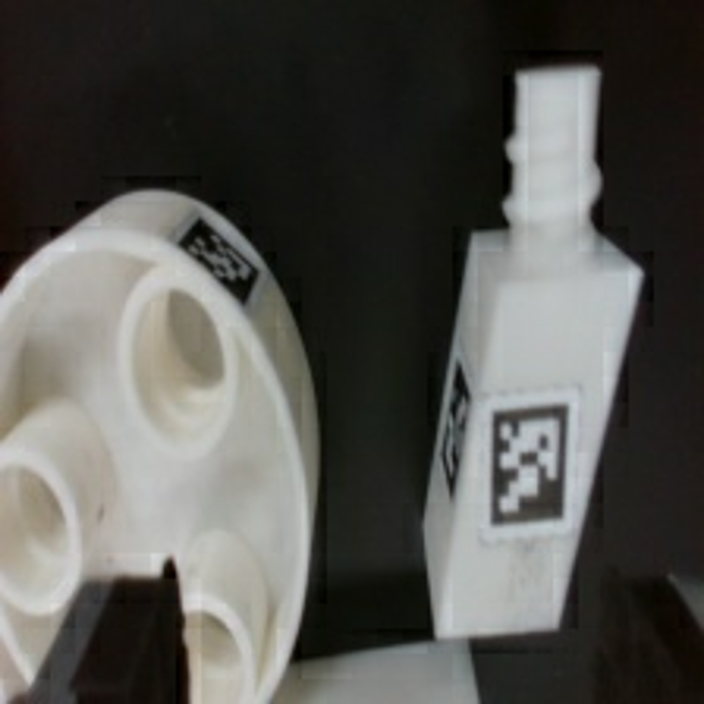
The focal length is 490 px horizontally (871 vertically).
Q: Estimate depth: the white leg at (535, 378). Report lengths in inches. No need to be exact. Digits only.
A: 5
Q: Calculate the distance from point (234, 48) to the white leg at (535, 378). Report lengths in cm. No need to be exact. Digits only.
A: 10
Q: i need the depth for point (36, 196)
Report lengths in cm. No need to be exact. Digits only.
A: 16
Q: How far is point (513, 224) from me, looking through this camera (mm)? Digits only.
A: 134
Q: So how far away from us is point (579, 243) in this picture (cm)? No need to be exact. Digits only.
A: 13
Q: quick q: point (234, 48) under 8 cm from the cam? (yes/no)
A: no
